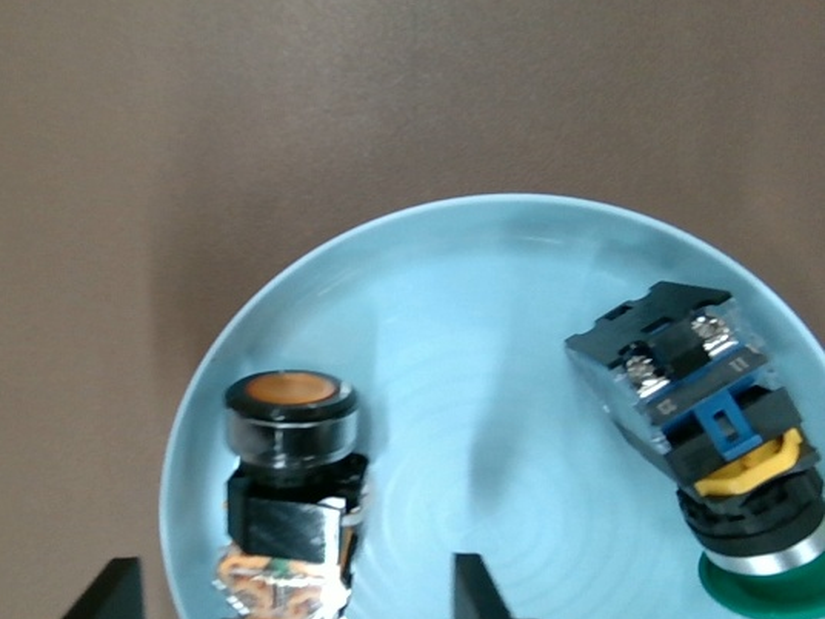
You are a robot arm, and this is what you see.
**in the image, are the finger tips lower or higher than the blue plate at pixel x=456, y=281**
lower

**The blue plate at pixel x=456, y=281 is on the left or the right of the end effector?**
right

